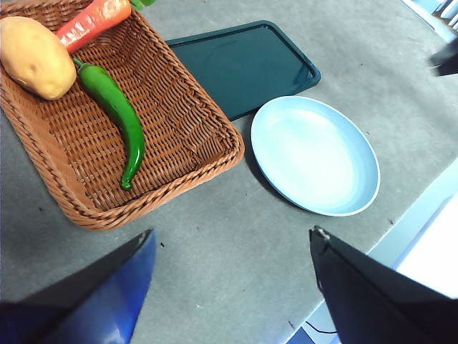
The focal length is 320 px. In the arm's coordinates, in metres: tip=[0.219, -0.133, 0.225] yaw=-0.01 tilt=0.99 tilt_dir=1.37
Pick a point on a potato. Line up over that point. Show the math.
Potato: at (32, 58)
Going straight down, the gripper lands at: (171, 330)
Offset right in the image: about -0.172 m
Offset up in the image: about 0.230 m
Image right, in the arm's axes = (cos(yaw), sin(yaw)) = (cos(-0.01), sin(-0.01)) = (1.000, -0.010)
Image up, in the arm's axes = (-sin(yaw), cos(yaw)) = (0.010, 1.000)
Move = offset right * image right + offset up * image up = -0.172 * (1.000, -0.010) + 0.230 * (0.010, 1.000) = (-0.170, 0.232) m
Target = tip + move = (0.219, -0.133) + (-0.170, 0.232) = (0.049, 0.099) m
Distance to move = sqrt((-0.170)^2 + 0.232^2) = 0.288 m
Already lined up (within 0.02 m)? 0.288 >= 0.02, so no
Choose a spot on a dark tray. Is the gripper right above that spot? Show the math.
Dark tray: at (247, 64)
Going straight down, the gripper lands at: (171, 330)
Offset right in the image: about 0.079 m
Offset up in the image: about 0.393 m
Image right, in the arm's axes = (cos(yaw), sin(yaw)) = (cos(-0.01), sin(-0.01)) = (1.000, -0.010)
Image up, in the arm's axes = (-sin(yaw), cos(yaw)) = (0.010, 1.000)
Move = offset right * image right + offset up * image up = 0.079 * (1.000, -0.010) + 0.393 * (0.010, 1.000) = (0.083, 0.392) m
Target = tip + move = (0.219, -0.133) + (0.083, 0.392) = (0.302, 0.259) m
Distance to move = sqrt(0.083^2 + 0.392^2) = 0.401 m
Lined up (within 0.02 m)? 0.401 >= 0.02, so no
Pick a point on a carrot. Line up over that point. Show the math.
Carrot: at (89, 21)
Going straight down, the gripper lands at: (171, 330)
Offset right in the image: about -0.138 m
Offset up in the image: about 0.317 m
Image right, in the arm's axes = (cos(yaw), sin(yaw)) = (cos(-0.01), sin(-0.01)) = (1.000, -0.010)
Image up, in the arm's axes = (-sin(yaw), cos(yaw)) = (0.010, 1.000)
Move = offset right * image right + offset up * image up = -0.138 * (1.000, -0.010) + 0.317 * (0.010, 1.000) = (-0.135, 0.318) m
Target = tip + move = (0.219, -0.133) + (-0.135, 0.318) = (0.084, 0.185) m
Distance to move = sqrt((-0.135)^2 + 0.318^2) = 0.345 m
Already lined up (within 0.02 m)? 0.345 >= 0.02, so no
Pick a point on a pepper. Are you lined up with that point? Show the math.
Pepper: at (115, 107)
Going straight down, the gripper lands at: (171, 330)
Offset right in the image: about -0.091 m
Offset up in the image: about 0.216 m
Image right, in the arm's axes = (cos(yaw), sin(yaw)) = (cos(-0.01), sin(-0.01)) = (1.000, -0.010)
Image up, in the arm's axes = (-sin(yaw), cos(yaw)) = (0.010, 1.000)
Move = offset right * image right + offset up * image up = -0.091 * (1.000, -0.010) + 0.216 * (0.010, 1.000) = (-0.089, 0.217) m
Target = tip + move = (0.219, -0.133) + (-0.089, 0.217) = (0.130, 0.084) m
Distance to move = sqrt((-0.089)^2 + 0.217^2) = 0.235 m
Lined up (within 0.02 m)? 0.235 >= 0.02, so no
